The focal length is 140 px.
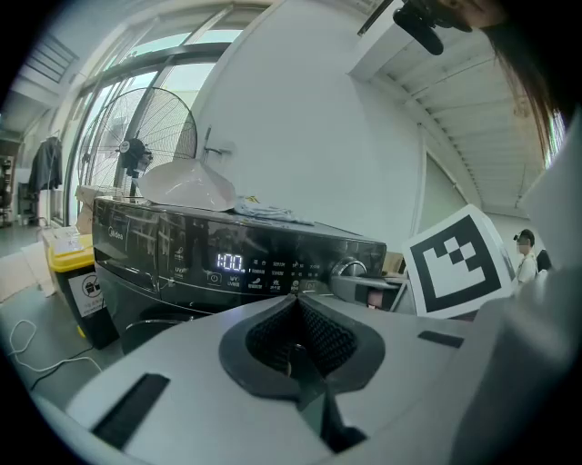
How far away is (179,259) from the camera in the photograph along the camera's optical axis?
0.147m

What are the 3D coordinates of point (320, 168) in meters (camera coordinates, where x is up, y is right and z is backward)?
(0.450, 0.203, -0.933)

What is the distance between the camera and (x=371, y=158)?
1018 mm

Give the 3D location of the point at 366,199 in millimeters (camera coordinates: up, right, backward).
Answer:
(266, 622, -1069)

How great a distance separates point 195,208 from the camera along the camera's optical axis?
211 millimetres

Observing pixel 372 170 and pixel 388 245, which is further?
pixel 388 245

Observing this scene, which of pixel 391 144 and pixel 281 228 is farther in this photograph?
pixel 391 144

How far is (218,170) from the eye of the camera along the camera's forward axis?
2.556 feet

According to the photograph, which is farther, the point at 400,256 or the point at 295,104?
the point at 400,256

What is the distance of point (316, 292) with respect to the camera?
19.8 centimetres

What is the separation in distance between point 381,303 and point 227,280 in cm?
18.0

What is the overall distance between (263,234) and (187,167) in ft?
0.632

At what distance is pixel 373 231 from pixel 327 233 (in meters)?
1.164

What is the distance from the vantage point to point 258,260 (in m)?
0.172

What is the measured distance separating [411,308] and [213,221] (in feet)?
0.711

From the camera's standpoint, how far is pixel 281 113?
79.3 centimetres

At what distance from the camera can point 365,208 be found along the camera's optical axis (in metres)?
1.081

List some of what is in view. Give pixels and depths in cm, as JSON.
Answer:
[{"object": "dial", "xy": [350, 269], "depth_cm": 19.3}, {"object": "lit display", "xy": [228, 262], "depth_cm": 16.4}]
